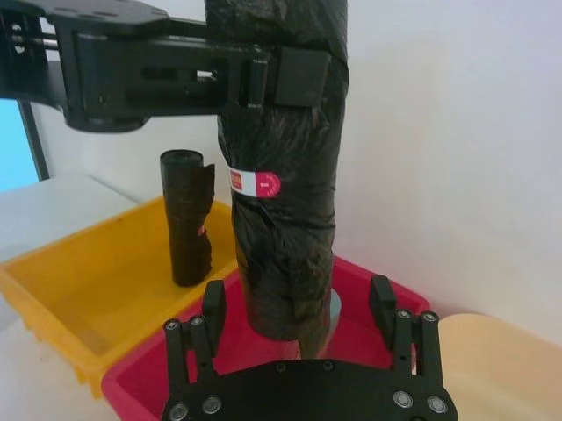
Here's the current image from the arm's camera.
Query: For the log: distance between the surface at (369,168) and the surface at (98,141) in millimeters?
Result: 489
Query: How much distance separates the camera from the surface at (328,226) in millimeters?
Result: 158
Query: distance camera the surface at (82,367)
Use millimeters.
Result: 255
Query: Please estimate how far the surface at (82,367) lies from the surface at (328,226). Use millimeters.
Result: 225
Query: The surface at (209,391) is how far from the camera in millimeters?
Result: 92
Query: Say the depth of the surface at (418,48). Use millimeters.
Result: 281
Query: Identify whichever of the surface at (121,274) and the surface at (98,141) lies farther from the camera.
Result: surface at (98,141)
